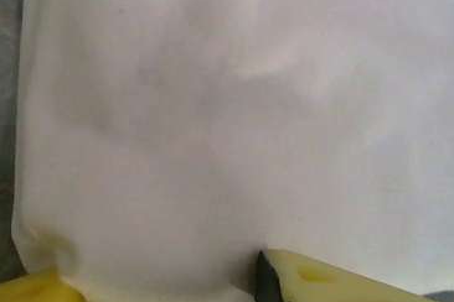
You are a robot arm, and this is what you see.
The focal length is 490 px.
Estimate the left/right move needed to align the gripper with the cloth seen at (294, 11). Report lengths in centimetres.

Right: 2.9 cm

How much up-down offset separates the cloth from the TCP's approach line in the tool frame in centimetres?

Up: 4.0 cm

